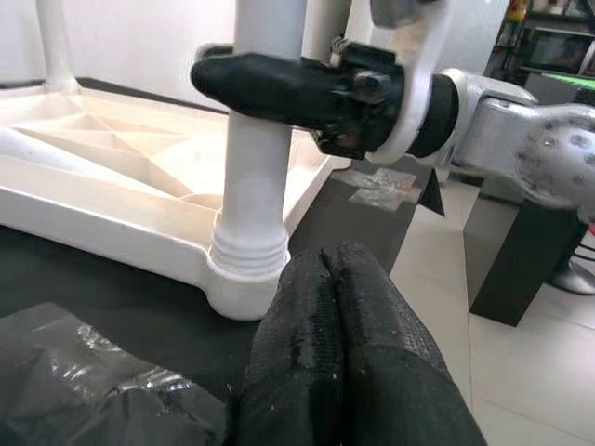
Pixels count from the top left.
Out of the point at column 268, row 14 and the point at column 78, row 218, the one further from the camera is the point at column 78, row 218.
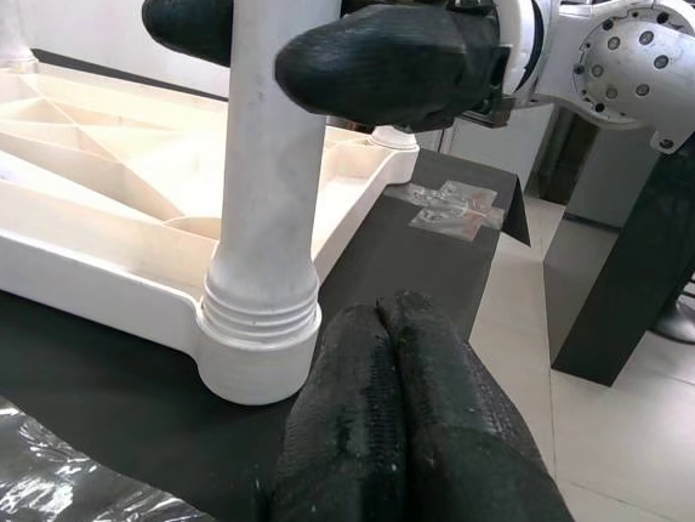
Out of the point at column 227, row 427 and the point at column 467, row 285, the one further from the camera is the point at column 467, row 285.
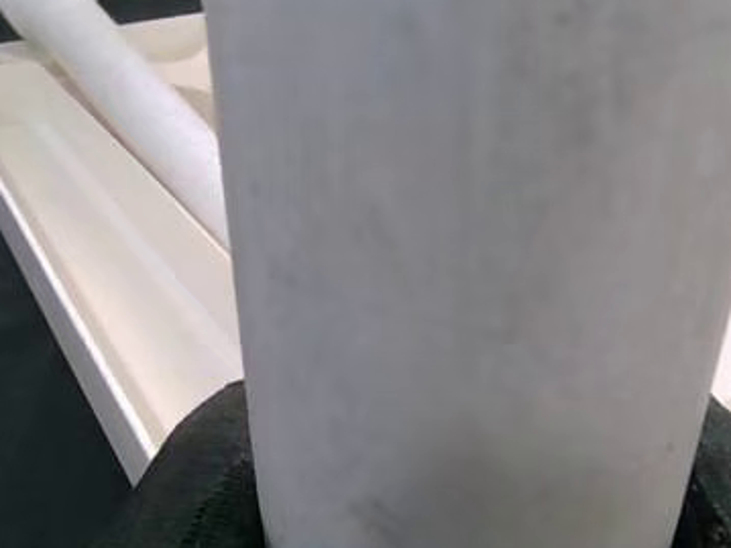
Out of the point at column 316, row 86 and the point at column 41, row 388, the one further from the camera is the point at column 41, row 388.
